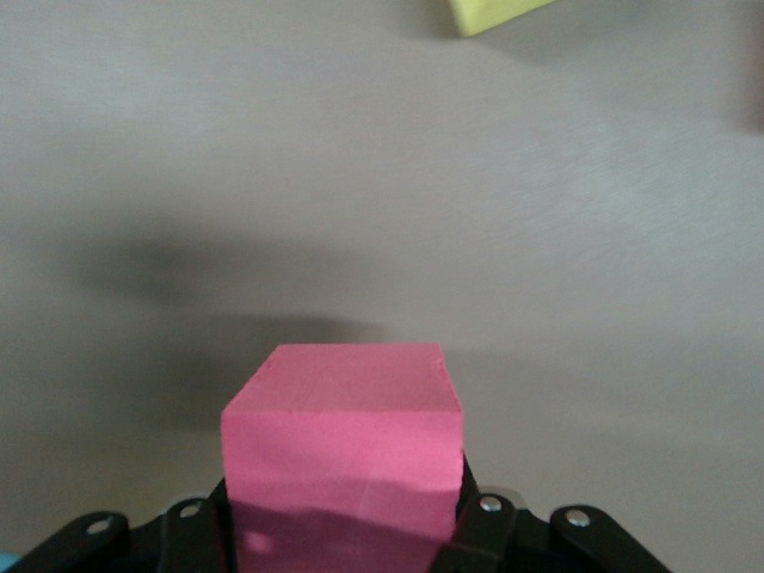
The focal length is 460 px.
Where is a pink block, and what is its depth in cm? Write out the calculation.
Location: (343, 442)
Edge pixels: (223, 458), (462, 458)
Span in pixels = 462 - 223 = 239 px
Actual span: about 5.7 cm
Depth = focal length * actual span / span in pixels = 460 * 5.7 / 239 = 11.0 cm
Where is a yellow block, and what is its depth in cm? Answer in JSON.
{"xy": [486, 18], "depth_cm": 20.1}
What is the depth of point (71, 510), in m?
0.265
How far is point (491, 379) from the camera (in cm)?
24.6
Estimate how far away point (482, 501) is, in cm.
11.3
